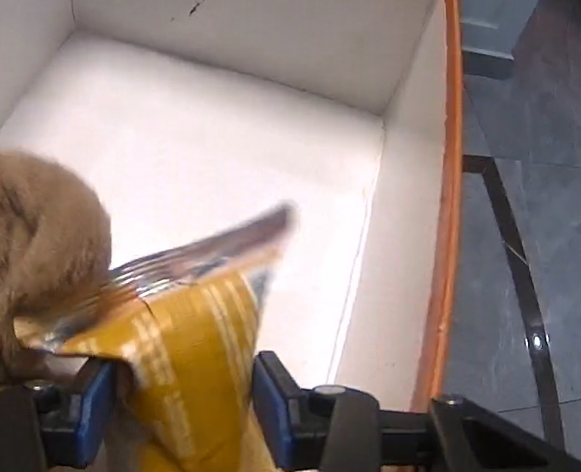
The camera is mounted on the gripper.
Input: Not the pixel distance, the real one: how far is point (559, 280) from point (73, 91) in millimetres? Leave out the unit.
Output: 1253
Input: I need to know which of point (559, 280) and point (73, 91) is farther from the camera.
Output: point (559, 280)
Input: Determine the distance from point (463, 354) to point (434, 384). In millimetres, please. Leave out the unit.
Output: 1056
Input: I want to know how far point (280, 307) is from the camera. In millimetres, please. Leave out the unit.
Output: 255
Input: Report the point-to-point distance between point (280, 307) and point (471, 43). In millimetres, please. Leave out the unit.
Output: 1498
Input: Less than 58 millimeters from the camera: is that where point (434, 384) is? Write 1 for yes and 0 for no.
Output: 0
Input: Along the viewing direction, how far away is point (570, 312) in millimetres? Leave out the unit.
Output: 1205
